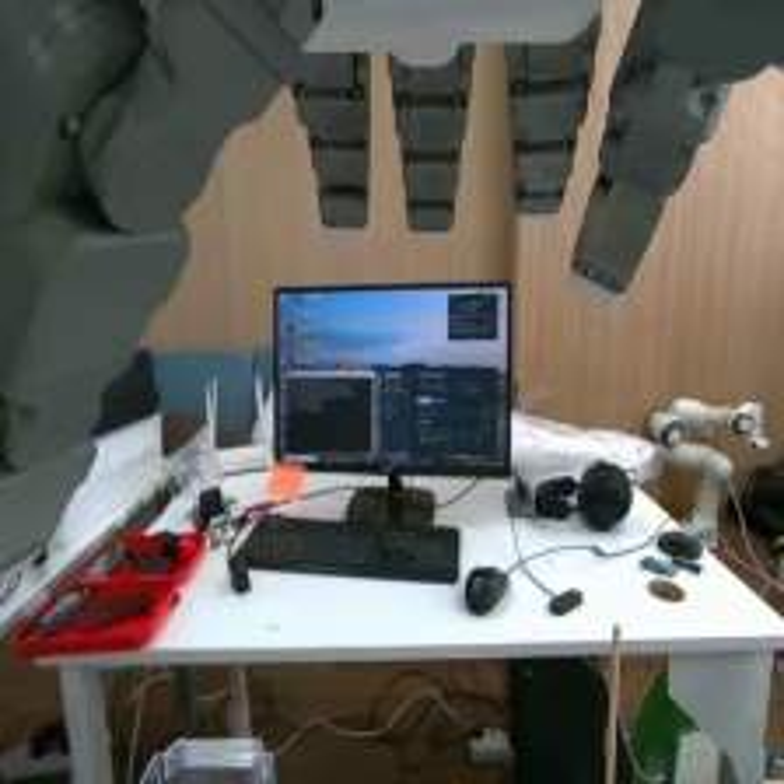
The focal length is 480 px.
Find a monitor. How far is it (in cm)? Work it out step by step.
Position in the image: (397, 383)
Edges: (278, 400), (509, 400)
Apparent size = 509 − 278 = 231 px
Actual size ≈ 52.7 cm
Depth = focal length × actual size ÷ apparent size = 480 × 52.7 ÷ 231 = 109.5 cm
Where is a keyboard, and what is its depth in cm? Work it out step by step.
Position in the image: (306, 544)
Edges: (247, 542), (456, 556)
Apparent size = √((456 − 247)² + (556 − 542)²) = 209 px
Actual size ≈ 42.5 cm
Depth = focal length × actual size ÷ apparent size = 480 × 42.5 ÷ 209 = 97.6 cm
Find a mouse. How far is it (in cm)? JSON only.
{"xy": [484, 586], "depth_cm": 80.5}
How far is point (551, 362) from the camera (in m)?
2.584
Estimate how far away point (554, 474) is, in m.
1.149
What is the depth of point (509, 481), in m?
1.276
